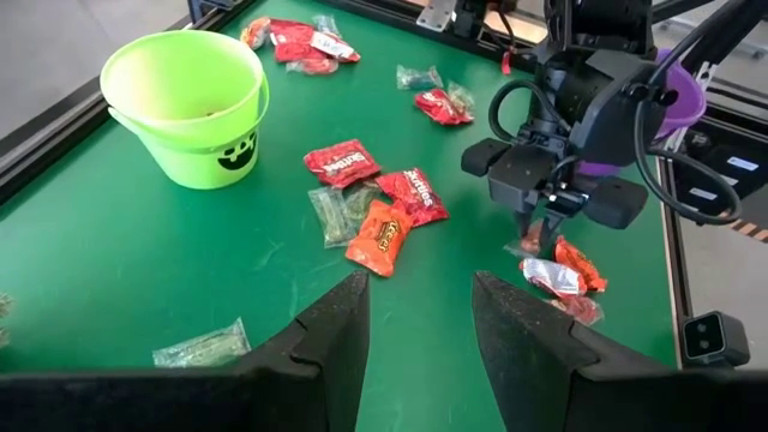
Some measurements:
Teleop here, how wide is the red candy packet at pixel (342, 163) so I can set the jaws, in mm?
Just about 73 mm.

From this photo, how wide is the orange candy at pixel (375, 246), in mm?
The orange candy at pixel (375, 246): about 48 mm.

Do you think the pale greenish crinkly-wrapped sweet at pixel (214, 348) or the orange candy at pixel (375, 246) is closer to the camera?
The pale greenish crinkly-wrapped sweet, by the look of it.

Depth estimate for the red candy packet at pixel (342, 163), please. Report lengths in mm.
485 mm.

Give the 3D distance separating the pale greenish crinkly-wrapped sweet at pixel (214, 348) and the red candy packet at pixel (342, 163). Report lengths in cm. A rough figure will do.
Around 25 cm.

